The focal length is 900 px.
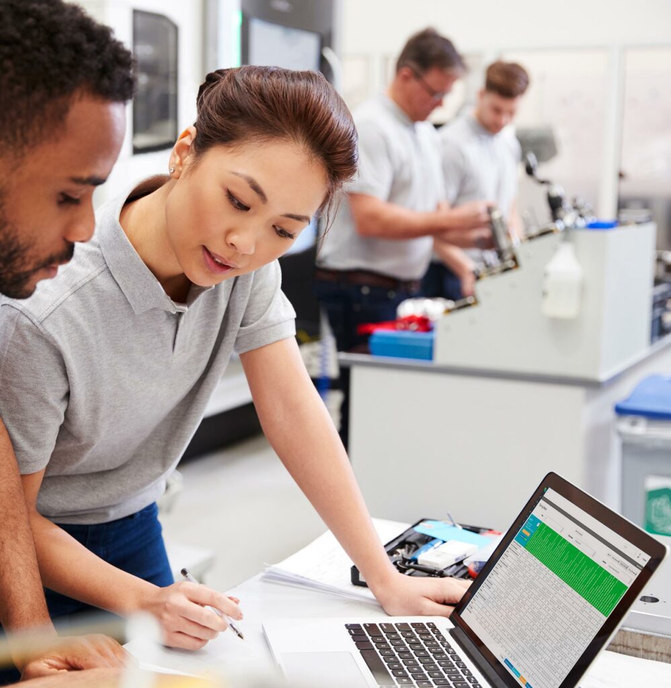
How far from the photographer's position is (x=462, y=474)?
2.58 meters

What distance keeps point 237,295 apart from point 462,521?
4.78 ft

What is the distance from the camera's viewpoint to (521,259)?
2494 millimetres

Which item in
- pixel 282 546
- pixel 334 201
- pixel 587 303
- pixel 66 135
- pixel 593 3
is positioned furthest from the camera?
pixel 593 3

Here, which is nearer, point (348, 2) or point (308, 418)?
point (308, 418)

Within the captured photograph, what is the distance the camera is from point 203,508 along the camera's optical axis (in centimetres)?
340

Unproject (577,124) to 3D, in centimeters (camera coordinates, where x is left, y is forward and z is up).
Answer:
(-145, 543, 132)

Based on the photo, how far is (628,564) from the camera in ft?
2.93

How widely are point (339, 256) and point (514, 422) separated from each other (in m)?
1.03

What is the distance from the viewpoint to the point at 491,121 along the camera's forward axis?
3.75 metres

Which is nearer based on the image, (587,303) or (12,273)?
(12,273)

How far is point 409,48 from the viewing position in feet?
10.4

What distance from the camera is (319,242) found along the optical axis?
1308 mm

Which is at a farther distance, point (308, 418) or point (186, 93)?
point (186, 93)

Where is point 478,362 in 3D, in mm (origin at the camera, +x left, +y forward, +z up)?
(-406, 2568, -53)

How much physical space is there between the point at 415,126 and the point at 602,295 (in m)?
1.19

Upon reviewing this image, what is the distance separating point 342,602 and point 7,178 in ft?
2.50

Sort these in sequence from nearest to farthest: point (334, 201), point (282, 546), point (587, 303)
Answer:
point (334, 201)
point (587, 303)
point (282, 546)

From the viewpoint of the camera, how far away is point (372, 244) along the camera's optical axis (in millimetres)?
3240

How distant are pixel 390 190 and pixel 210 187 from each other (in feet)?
7.27

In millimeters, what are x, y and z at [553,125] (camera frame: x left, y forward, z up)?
(-1320, 5469, 1324)

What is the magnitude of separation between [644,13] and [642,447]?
3.83 m

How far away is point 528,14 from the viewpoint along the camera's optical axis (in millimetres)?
5516
